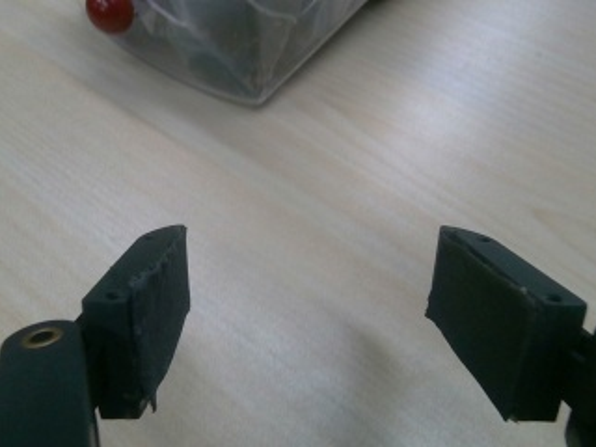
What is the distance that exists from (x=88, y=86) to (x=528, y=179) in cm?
19.5

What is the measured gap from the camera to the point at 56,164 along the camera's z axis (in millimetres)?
149

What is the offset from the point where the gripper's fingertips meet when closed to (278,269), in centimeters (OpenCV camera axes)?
(-0.9, 0.7, 2.6)

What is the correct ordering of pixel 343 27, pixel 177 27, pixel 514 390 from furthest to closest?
1. pixel 343 27
2. pixel 177 27
3. pixel 514 390

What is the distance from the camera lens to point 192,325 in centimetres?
12.4

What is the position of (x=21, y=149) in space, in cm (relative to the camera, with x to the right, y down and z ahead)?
(-10.8, -2.9, 15.0)

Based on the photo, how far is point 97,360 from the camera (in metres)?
0.064

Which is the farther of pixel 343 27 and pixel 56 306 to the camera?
pixel 343 27

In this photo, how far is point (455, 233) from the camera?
0.093 metres

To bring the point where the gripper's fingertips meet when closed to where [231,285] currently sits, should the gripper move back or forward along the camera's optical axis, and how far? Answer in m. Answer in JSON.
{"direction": "forward", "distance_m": 0.020}

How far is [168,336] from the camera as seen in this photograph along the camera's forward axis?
8.1 cm

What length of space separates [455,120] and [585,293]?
3.52 inches

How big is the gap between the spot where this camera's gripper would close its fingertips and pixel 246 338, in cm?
3.4

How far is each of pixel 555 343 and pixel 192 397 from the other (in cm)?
9.0

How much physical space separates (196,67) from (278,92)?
0.125 ft

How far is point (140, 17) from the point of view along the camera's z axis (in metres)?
0.159

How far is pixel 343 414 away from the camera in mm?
117

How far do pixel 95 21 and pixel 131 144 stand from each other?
0.048 m

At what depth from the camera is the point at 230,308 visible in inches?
5.06

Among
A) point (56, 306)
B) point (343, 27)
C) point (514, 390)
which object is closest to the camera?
point (514, 390)

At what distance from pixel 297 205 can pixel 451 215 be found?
0.061 m

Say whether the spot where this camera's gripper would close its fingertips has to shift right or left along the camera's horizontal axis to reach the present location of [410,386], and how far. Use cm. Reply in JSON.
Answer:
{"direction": "right", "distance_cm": 3.2}

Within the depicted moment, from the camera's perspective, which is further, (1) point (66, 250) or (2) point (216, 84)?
(2) point (216, 84)

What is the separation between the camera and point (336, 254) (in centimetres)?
14.5

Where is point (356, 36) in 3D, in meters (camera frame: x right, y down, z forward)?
(0.031, -0.100, 0.217)

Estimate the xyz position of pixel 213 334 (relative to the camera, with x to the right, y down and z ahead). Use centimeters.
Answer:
(-2.6, 3.4, 12.3)

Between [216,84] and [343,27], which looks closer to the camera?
[216,84]
